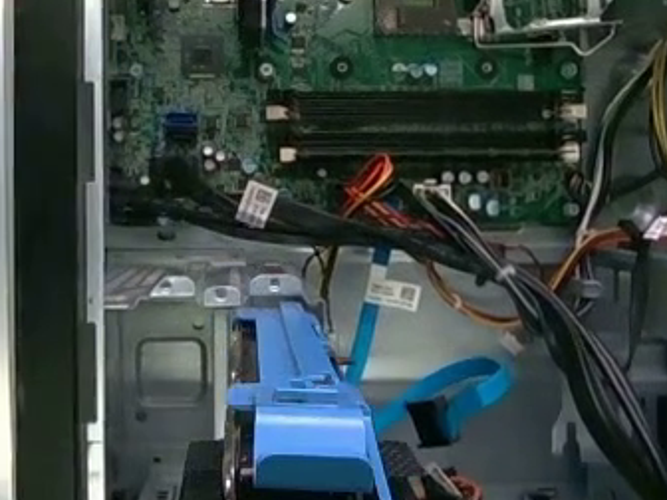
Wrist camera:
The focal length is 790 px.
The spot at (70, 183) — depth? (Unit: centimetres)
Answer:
23.6 centimetres
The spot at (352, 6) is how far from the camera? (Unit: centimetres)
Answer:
39.8 centimetres
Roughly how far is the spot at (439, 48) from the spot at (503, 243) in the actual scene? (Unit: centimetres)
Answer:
10.5 centimetres
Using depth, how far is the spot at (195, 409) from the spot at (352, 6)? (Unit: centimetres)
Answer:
22.4 centimetres
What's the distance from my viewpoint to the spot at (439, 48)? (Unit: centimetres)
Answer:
40.5 centimetres
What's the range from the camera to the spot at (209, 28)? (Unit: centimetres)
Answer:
38.9 centimetres
